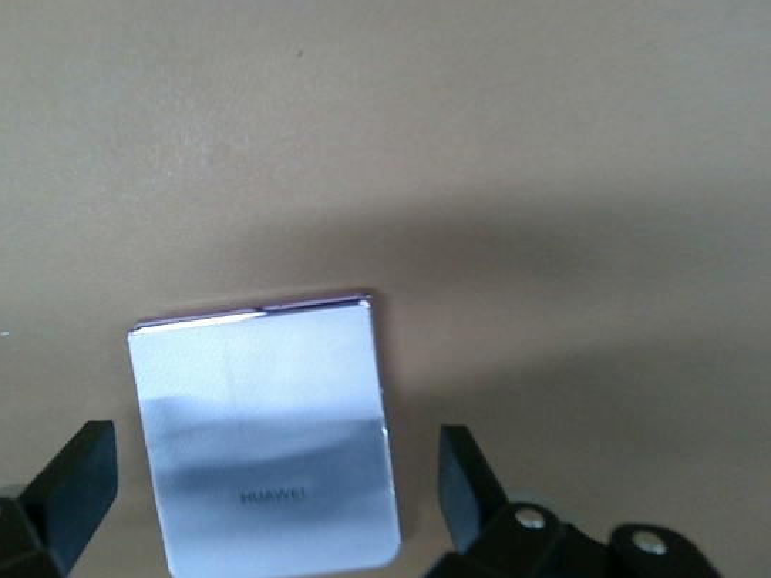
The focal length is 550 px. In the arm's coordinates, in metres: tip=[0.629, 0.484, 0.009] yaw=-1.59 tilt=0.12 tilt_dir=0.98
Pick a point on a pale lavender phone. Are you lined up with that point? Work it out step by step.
Pale lavender phone: at (266, 436)
Spot straight below the gripper: (283, 439)
Gap right in the image ≈ -0.004 m
Gap up in the image ≈ 0.002 m
Image right, in the arm's axes = (cos(yaw), sin(yaw)) = (cos(-1.59), sin(-1.59)) = (-0.019, -1.000)
Image up, in the arm's axes = (-sin(yaw), cos(yaw)) = (1.000, -0.019)
Move = gap right × image right + gap up × image up = -0.004 × (-0.019, -1.000) + 0.002 × (1.000, -0.019) = (0.002, 0.004) m
Goal = tip + move = (0.629, 0.484) + (0.002, 0.004) = (0.631, 0.488) m
Distance to move = √(0.002² + 0.004²) = 0.004 m
Lined up (within 0.02 m)? 0.004 < 0.02, so yes
